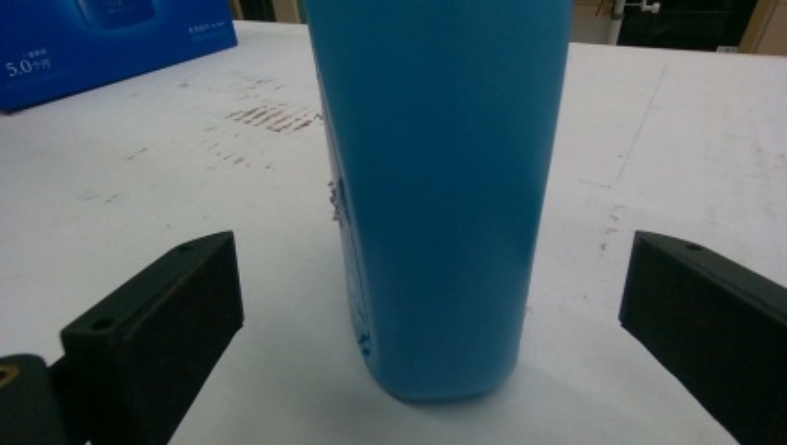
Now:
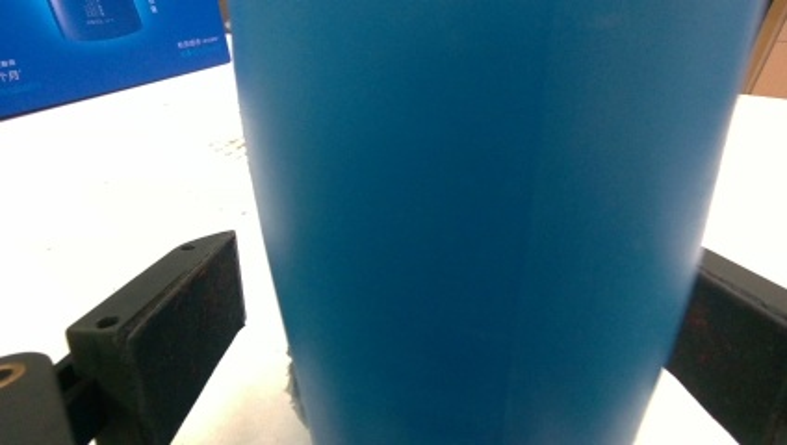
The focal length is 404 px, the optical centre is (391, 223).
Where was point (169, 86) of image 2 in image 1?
[184, 69]
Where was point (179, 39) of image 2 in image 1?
[189, 25]
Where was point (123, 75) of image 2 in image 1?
[141, 60]
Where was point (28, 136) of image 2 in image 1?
[64, 117]
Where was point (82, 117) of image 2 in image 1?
[109, 99]
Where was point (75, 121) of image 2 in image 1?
[103, 103]
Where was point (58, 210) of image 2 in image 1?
[106, 173]
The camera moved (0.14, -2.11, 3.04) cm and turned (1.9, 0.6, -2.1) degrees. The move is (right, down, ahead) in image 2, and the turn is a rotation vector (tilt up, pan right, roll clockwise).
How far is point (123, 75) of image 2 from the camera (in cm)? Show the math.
Match in image 1: (141, 60)
Lens distortion: small
With the camera's turn undone = (141, 60) rotated by (-1.9, -0.6, 2.1) degrees = (144, 65)
Disparity in x = 144 - 123 = 21 px
Pixels from centre = 144 - 391 = -247 px
Depth = (focal length × move right - pixels from centre × move ahead) / disparity = (404 × 0.14 - (-247) × 3.04) / 21 = (56.56 - (-750.88)) / 21 = 807.44 / 21 = 38.4 cm
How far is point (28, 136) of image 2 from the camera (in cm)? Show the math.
Match in image 1: (64, 117)
Lens distortion: small
With the camera's turn undone = (64, 117) rotated by (-1.9, -0.6, 2.1) degrees = (64, 118)
Disparity in x = 64 - 28 = 36 px
Pixels from centre = 64 - 391 = -327 px
Depth = (focal length × move right - pixels from centre × move ahead) / disparity = (404 × 0.14 - (-327) × 3.04) / 36 = (56.56 - (-994.08)) / 36 = 1050.64 / 36 = 29.2 cm
